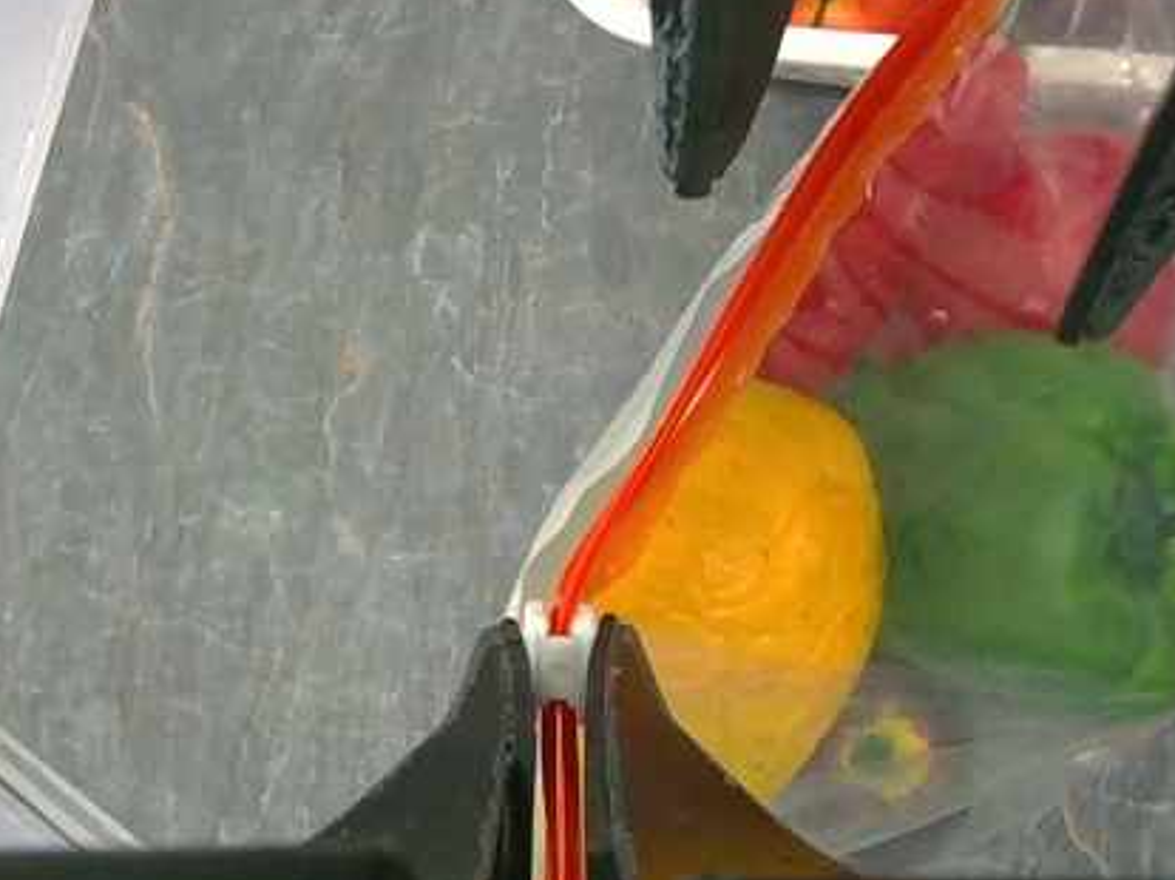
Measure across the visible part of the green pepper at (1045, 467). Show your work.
Actual size: about 7.4 cm
Edge pixels: (1020, 334), (1091, 713)
Size in pixels = sqrt((1091 - 1020)^2 + (713 - 334)^2) = 386 px
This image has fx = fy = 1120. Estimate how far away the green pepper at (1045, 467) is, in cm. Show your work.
Distance = focal length * actual size / size in pixels = 1120 * 7.4 / 386 = 21.5 cm
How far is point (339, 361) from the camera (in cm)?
50.3
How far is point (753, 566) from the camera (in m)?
0.179
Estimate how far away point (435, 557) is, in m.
0.470
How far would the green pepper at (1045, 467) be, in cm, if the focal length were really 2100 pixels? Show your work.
Distance = focal length * actual size / size in pixels = 2100 * 7.4 / 386 = 40.3 cm
